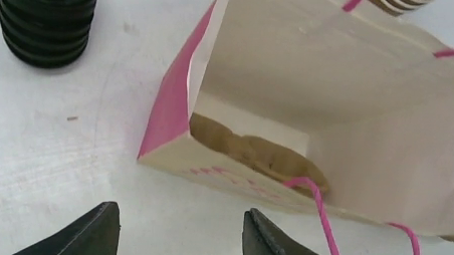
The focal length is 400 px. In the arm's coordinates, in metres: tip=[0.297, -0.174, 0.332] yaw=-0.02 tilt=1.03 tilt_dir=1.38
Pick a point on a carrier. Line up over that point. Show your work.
Carrier: pixel (260, 150)
Where the gripper would land: (115, 214)
Error right in the picture ≈ 0.171 m
Error up in the picture ≈ 0.081 m
Picture right, in the arm's axes = (cos(yaw), sin(yaw)) = (cos(-0.02), sin(-0.02)) = (1.000, -0.020)
Picture up, in the arm's axes = (-sin(yaw), cos(yaw)) = (0.020, 1.000)
Move = error right × picture right + error up × picture up = 0.171 × (1.000, -0.020) + 0.081 × (0.020, 1.000) = (0.173, 0.078) m
Target = tip + move = (0.297, -0.174) + (0.173, 0.078) = (0.470, -0.096) m
Distance to move = √(0.173² + 0.078²) = 0.190 m
Lined up already (within 0.02 m)? 0.190 ≥ 0.02, so no
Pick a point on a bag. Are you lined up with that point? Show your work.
Bag: pixel (356, 115)
Where the gripper would land: (115, 214)
Error right in the picture ≈ 0.234 m
Error up in the picture ≈ 0.106 m
Picture right, in the arm's axes = (cos(yaw), sin(yaw)) = (cos(-0.02), sin(-0.02)) = (1.000, -0.020)
Picture up, in the arm's axes = (-sin(yaw), cos(yaw)) = (0.020, 1.000)
Move = error right × picture right + error up × picture up = 0.234 × (1.000, -0.020) + 0.106 × (0.020, 1.000) = (0.236, 0.101) m
Target = tip + move = (0.297, -0.174) + (0.236, 0.101) = (0.533, -0.073) m
Distance to move = √(0.236² + 0.101²) = 0.257 m
Lined up (within 0.02 m)? 0.257 ≥ 0.02, so no
